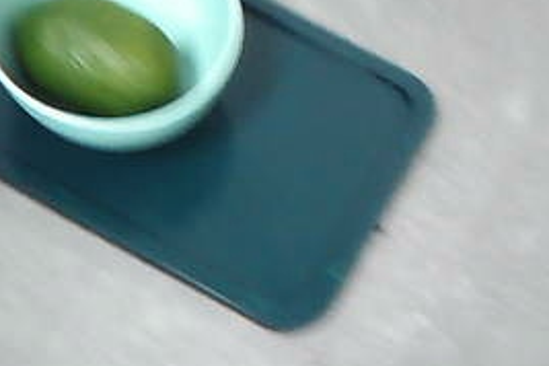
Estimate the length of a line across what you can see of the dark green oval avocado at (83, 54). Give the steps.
Actual size ≈ 7.8 cm
Endpoints: (13, 54), (179, 54)
Apparent size = 179 - 13 = 166 px
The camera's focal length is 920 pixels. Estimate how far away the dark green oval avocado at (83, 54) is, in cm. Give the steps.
Depth = focal length · actual size / apparent size = 920 · 7.8 / 166 = 43.2 cm
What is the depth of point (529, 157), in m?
0.50
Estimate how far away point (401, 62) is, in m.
0.51
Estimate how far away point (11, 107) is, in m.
0.47
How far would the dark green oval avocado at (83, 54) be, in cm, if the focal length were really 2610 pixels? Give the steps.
Depth = focal length · actual size / apparent size = 2610 · 7.8 / 166 = 122.6 cm
